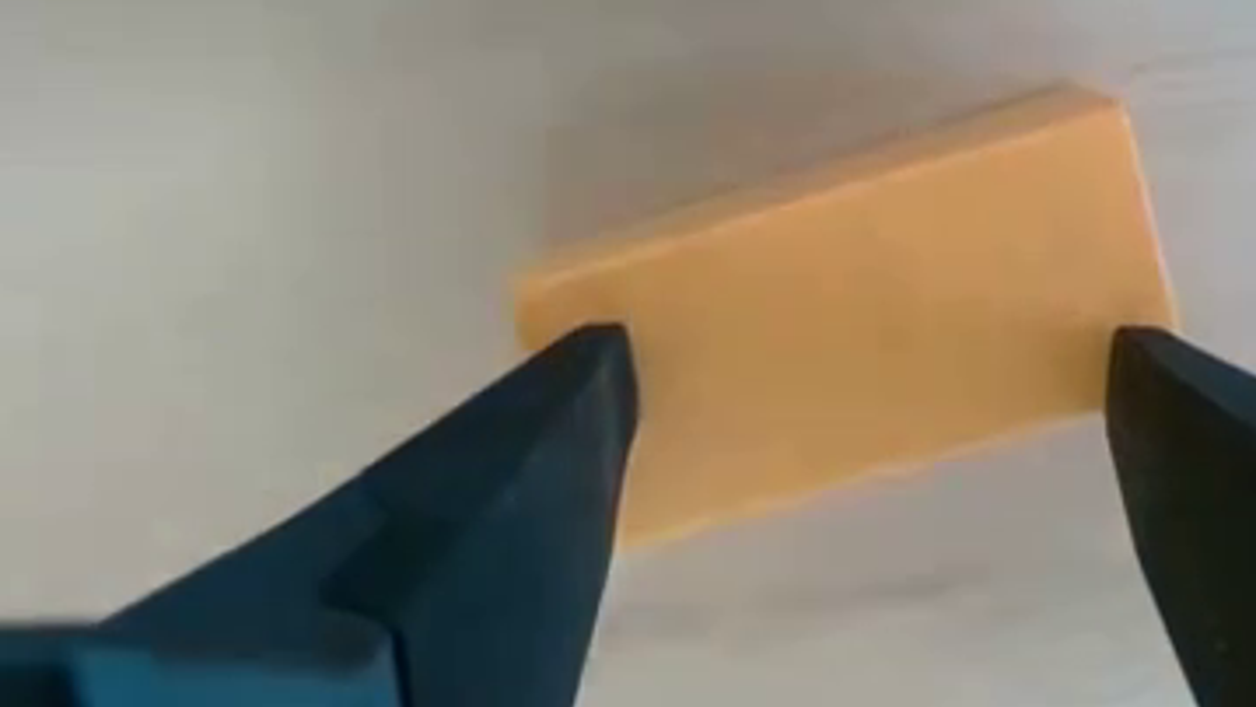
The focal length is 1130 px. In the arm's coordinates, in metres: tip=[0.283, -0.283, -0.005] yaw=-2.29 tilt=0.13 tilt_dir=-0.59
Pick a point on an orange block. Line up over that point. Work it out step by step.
Orange block: at (851, 309)
Where the gripper would land: (876, 385)
Error right in the image ≈ -0.003 m
Error up in the image ≈ 0.009 m
Image right, in the arm's axes = (cos(yaw), sin(yaw)) = (cos(-2.29), sin(-2.29)) = (-0.659, -0.752)
Image up, in the arm's axes = (-sin(yaw), cos(yaw)) = (0.752, -0.659)
Move = error right × image right + error up × image up = -0.003 × (-0.659, -0.752) + 0.009 × (0.752, -0.659) = (0.009, -0.004) m
Goal = tip + move = (0.283, -0.283) + (0.009, -0.004) = (0.292, -0.287) m
Distance to move = √(0.009² + (-0.004)²) = 0.010 m
Lined up before the move (within 0.02 m)? 0.010 < 0.02, so yes
